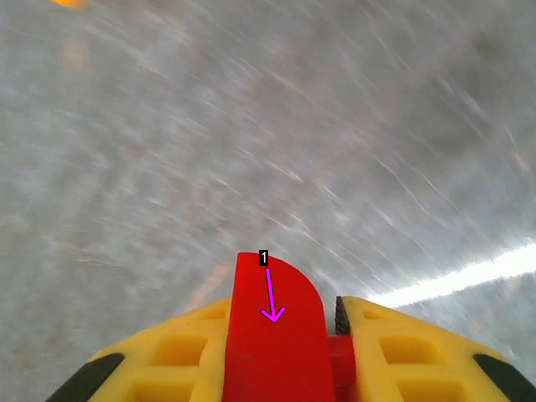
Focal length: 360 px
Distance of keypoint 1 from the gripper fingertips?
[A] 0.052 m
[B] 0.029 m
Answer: B
